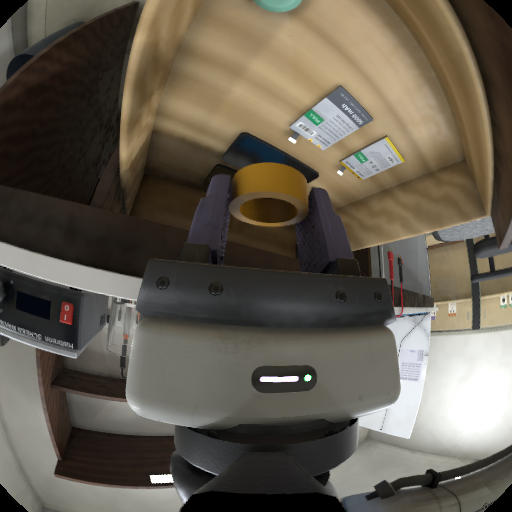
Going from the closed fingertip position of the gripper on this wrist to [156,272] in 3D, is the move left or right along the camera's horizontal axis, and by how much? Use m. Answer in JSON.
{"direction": "left", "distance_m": 0.040}

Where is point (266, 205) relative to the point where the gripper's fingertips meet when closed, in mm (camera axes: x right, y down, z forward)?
(0, -1, 10)

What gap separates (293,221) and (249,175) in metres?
0.043

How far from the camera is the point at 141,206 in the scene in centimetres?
32.7

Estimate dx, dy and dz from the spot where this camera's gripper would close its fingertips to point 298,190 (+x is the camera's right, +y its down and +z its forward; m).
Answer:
(0.015, 0.000, -0.026)

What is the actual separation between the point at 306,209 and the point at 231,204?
4.2cm

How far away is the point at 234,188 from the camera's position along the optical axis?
0.108 metres

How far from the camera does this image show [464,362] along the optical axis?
1149 mm

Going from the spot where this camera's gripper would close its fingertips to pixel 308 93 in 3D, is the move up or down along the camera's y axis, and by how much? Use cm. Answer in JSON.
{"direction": "up", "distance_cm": 14.5}

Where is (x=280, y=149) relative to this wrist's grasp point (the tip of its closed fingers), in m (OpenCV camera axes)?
(0.028, -0.121, 0.143)

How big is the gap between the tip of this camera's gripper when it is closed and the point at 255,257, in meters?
0.113

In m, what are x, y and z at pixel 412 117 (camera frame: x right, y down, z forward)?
(0.192, -0.170, 0.160)

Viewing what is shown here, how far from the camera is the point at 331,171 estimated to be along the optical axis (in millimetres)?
303

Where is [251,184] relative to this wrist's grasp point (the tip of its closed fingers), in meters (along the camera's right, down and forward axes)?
(-0.009, -0.002, -0.029)

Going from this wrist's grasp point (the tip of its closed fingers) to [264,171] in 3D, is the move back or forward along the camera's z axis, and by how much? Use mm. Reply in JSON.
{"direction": "back", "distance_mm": 29}

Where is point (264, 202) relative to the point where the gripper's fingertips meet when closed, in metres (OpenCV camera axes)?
(-0.001, -0.003, 0.010)

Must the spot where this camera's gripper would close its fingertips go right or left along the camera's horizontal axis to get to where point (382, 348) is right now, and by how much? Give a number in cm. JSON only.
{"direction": "right", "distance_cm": 3.7}

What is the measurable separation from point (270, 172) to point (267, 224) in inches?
1.73

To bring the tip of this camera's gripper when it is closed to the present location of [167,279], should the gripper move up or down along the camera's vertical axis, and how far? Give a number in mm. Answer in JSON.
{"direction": "down", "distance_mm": 41}

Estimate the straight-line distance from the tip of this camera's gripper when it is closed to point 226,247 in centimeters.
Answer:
10.1
